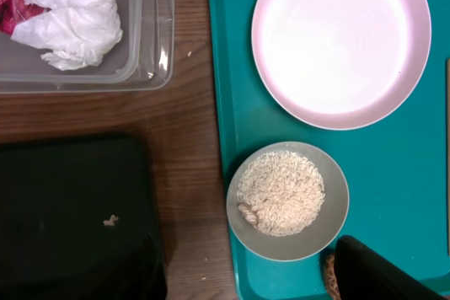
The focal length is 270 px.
> Swinging the camera right or left: which one points it more at the teal tray seen at (x=389, y=153)?
right
> From the middle of the image, which direction, right or left, should a sideways sweep go so that it meets the pale pink plate seen at (x=340, y=46) on its way to the border?
right
